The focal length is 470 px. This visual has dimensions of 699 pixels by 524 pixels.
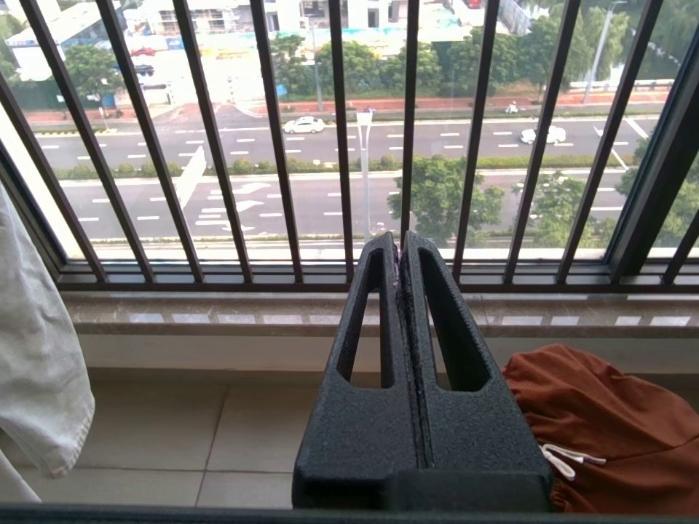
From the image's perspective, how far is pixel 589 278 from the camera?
1105mm

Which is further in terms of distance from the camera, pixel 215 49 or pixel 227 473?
pixel 227 473

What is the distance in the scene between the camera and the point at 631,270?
1101 mm

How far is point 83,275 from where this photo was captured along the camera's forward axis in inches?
48.23

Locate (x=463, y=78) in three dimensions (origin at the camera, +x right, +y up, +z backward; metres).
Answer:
(0.203, 0.324, -0.837)

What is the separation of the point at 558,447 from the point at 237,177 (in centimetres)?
79.1

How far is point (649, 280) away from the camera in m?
1.084

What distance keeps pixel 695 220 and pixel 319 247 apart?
82.7 centimetres

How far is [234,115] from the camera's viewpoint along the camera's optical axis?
90.9cm

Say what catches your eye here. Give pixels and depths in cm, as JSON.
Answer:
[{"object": "garment", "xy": [617, 430], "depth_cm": 75.2}]

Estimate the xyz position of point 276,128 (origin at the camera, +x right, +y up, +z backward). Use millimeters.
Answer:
(-137, 254, -911)

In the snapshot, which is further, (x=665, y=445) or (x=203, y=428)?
(x=203, y=428)

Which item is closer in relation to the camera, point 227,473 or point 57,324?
point 57,324

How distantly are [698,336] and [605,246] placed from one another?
287 millimetres

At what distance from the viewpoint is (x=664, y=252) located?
3.629 ft

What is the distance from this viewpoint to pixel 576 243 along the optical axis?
40.72 inches

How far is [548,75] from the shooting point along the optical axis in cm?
82.1

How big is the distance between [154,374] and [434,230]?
87.1cm
